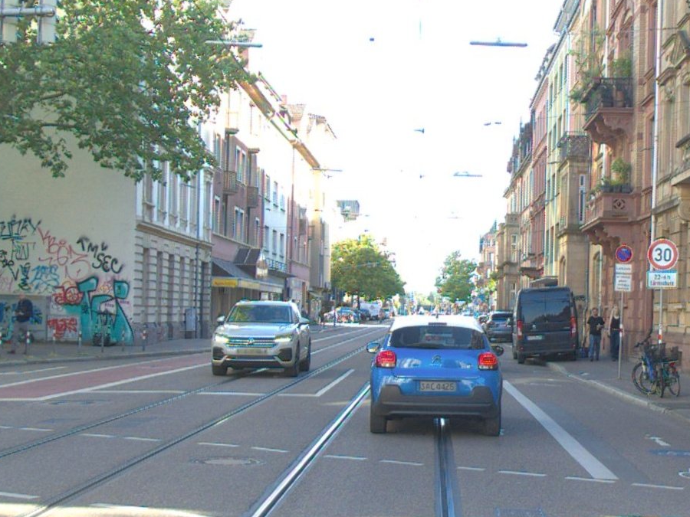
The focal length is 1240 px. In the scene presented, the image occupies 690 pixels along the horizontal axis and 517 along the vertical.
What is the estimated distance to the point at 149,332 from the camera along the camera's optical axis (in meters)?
43.9

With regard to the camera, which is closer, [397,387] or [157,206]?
[397,387]

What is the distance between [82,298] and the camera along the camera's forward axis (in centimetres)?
4636

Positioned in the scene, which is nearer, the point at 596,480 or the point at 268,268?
the point at 596,480

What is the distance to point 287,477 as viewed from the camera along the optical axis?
37.1 ft

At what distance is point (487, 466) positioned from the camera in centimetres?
1253

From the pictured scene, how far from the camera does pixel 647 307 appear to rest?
40045mm

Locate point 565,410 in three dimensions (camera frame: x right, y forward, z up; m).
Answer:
(3.61, 20.00, -2.38)

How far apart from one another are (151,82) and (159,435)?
90.3 ft

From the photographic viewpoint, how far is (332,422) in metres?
17.2

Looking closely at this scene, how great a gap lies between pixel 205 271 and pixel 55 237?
1554 cm

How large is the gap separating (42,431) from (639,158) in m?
29.6

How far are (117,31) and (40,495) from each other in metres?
29.0

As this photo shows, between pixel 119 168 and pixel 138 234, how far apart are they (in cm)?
750

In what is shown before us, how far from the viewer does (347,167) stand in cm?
6800

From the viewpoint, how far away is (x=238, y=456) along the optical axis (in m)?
12.9

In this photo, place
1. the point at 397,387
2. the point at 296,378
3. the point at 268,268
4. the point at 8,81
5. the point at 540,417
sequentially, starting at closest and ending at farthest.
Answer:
the point at 397,387, the point at 540,417, the point at 296,378, the point at 8,81, the point at 268,268

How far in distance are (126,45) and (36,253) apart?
11255 millimetres

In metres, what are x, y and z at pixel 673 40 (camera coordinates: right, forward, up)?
(9.63, 35.85, 6.10)

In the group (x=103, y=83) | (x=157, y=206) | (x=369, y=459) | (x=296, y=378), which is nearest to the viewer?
(x=369, y=459)

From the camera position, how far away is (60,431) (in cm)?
1517

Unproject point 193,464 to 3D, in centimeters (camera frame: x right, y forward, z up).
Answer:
(-146, 1213, -191)

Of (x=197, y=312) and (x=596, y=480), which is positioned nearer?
(x=596, y=480)
